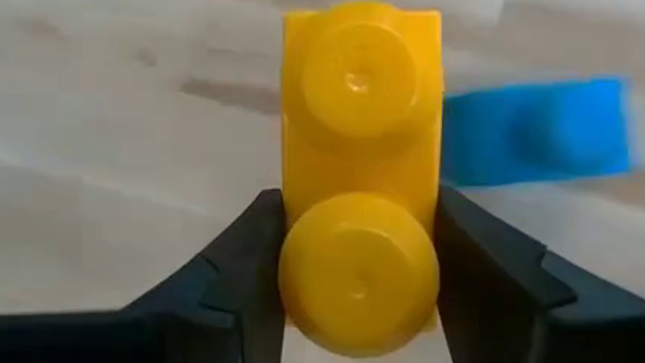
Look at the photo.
Hooking the blue block at (527,131) and towing it rightward across the picture would take it which way, toward the centre or away from the centre?
away from the centre
Suppose a depth sensor's output is colored so far things are bright and near things are dark. Which of the yellow block at (362,69) or the blue block at (527,131) shows up brighter?
the blue block
To slide the blue block at (527,131) toward the centre of the photo, which side of it should I push, right or left?
right
